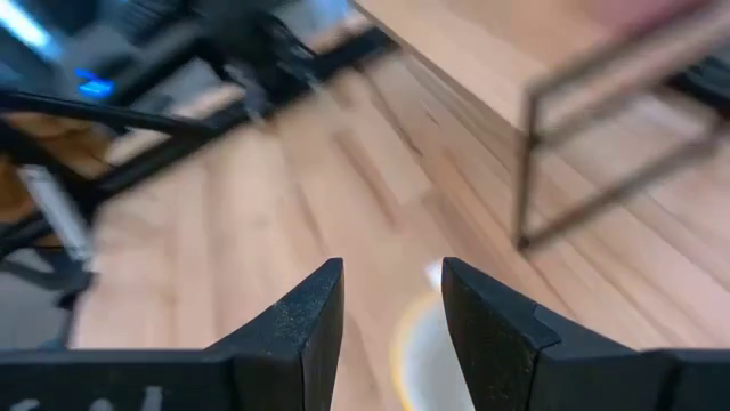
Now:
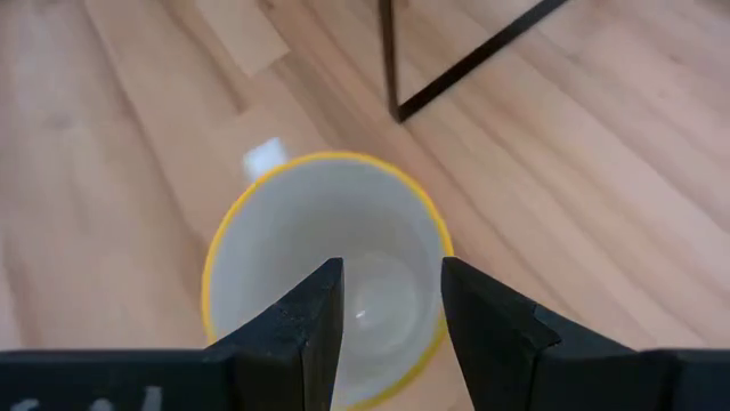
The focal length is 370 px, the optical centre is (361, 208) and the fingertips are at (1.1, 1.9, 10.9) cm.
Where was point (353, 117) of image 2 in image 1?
[483, 246]
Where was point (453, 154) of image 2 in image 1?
[567, 286]
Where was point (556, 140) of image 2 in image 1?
[657, 279]
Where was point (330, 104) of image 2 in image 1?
[465, 234]
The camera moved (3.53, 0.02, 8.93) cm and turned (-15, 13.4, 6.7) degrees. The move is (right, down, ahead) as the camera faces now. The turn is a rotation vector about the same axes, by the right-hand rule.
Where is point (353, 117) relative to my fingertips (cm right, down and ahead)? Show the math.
In image 1: (483, 246)
Lens distortion: small
Corrected for the turn = (483, 246) rotated by (15, -13.4, -6.7) degrees = (391, 140)
Shift in x = 391 - 353 = 38 px
Pixels from centre = 391 - 361 = 30 px
Depth = (focal length * move right - pixels from centre * move ahead) / shift = (370 * 3.53 - 30 * 8.93) / 38 = (1306.1 - 267.9) / 38 = 1038.2 / 38 = 27.3 cm
Right of the camera = (x - centre x) * depth / focal length = (353 - 361) * 27.3 / 370 = -0.6 cm
Down from the camera = (y - centre y) * depth / focal length = (117 - 208) * 27.3 / 370 = -6.7 cm
From the fingertips = (right, down, depth) - fingertips = (-0.6, -6.7, 27.3) - (1.1, 1.9, 10.9) = (-1.7, -8.6, 16.4) cm
Would closing now pinch that exact spot? no
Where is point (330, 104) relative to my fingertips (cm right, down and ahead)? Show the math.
In image 1: (465, 234)
Lens distortion: small
Corrected for the turn = (465, 234) rotated by (15, -13.4, -6.7) degrees = (373, 130)
Shift in x = 373 - 330 = 43 px
Pixels from centre = 373 - 361 = 12 px
Depth = (focal length * move right - pixels from centre * move ahead) / shift = (370 * 3.53 - 12 * 8.93) / 43 = (1306.1 - 107.16) / 43 = 1198.94 / 43 = 27.9 cm
Right of the camera = (x - centre x) * depth / focal length = (330 - 361) * 27.9 / 370 = -2.3 cm
Down from the camera = (y - centre y) * depth / focal length = (104 - 208) * 27.9 / 370 = -7.8 cm
From the fingertips = (right, down, depth) - fingertips = (-2.3, -7.8, 27.9) - (1.1, 1.9, 10.9) = (-3.4, -9.7, 17.0) cm
Would closing now pinch that exact spot? no
